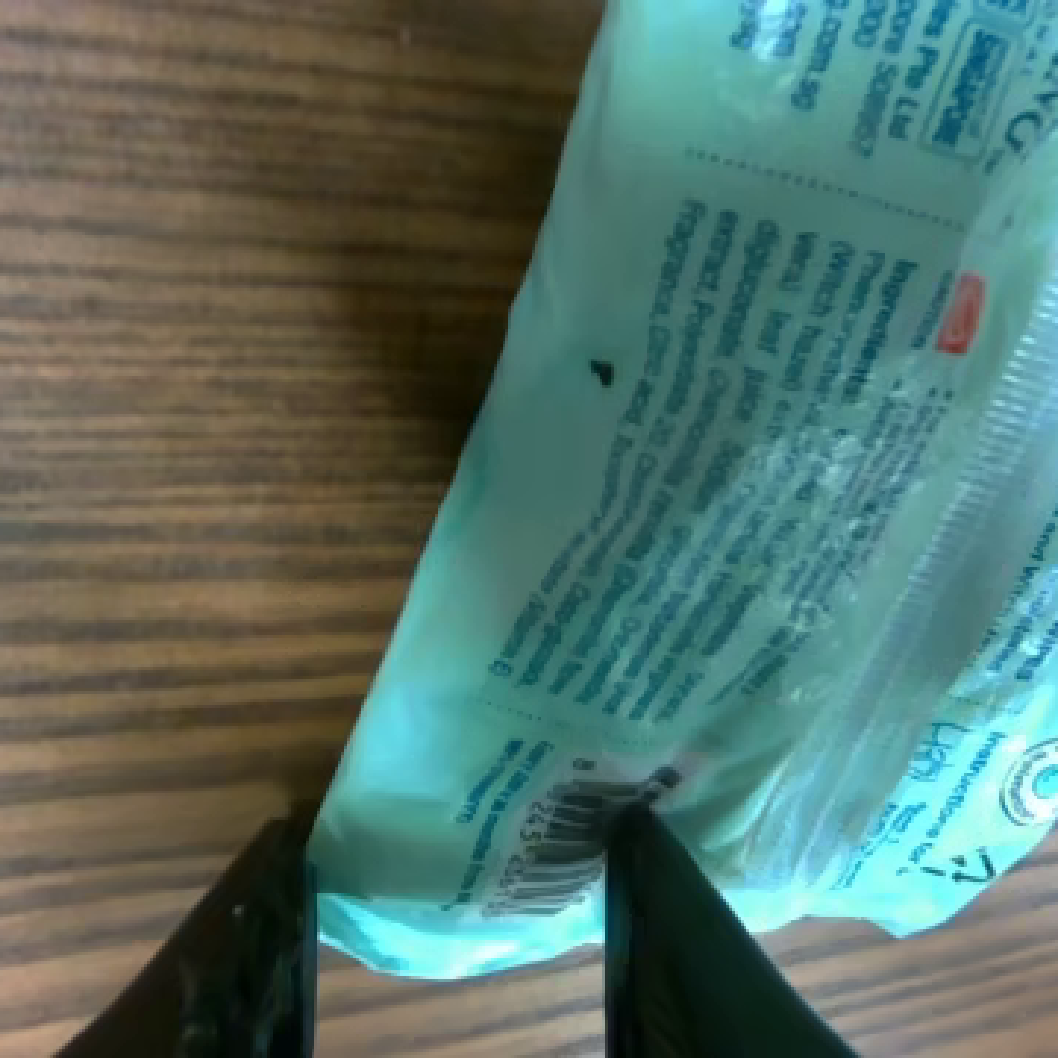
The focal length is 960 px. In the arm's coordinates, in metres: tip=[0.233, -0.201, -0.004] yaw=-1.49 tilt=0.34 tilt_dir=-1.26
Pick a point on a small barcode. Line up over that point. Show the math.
Small barcode: at (551, 877)
Going straight down, the gripper lands at: (450, 860)
Error right in the picture ~ 0.011 m
Error up in the picture ~ -0.005 m
Picture right, in the arm's axes = (cos(yaw), sin(yaw)) = (cos(-1.49), sin(-1.49)) = (0.081, -0.997)
Picture up, in the arm's axes = (-sin(yaw), cos(yaw)) = (0.997, 0.081)
Move = error right * picture right + error up * picture up = 0.011 * (0.081, -0.997) + (-0.005) * (0.997, 0.081) = (-0.004, -0.011) m
Goal = tip + move = (0.233, -0.201) + (-0.004, -0.011) = (0.229, -0.212) m
Distance to move = sqrt((-0.004)**2 + (-0.011)**2) = 0.012 m
Lined up already (within 0.02 m)? 0.012 < 0.02, so yes
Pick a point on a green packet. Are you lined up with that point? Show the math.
Green packet: at (962, 289)
Going straight down, the gripper lands at: (450, 860)
Error right in the picture ~ 0.037 m
Error up in the picture ~ 0.057 m
Picture right, in the arm's axes = (cos(yaw), sin(yaw)) = (cos(-1.49), sin(-1.49)) = (0.081, -0.997)
Picture up, in the arm's axes = (-sin(yaw), cos(yaw)) = (0.997, 0.081)
Move = error right * picture right + error up * picture up = 0.037 * (0.081, -0.997) + 0.057 * (0.997, 0.081) = (0.060, -0.032) m
Goal = tip + move = (0.233, -0.201) + (0.060, -0.032) = (0.293, -0.233) m
Distance to move = sqrt(0.060**2 + (-0.032)**2) = 0.068 m
Lined up (within 0.02 m)? 0.068 >= 0.02, so no
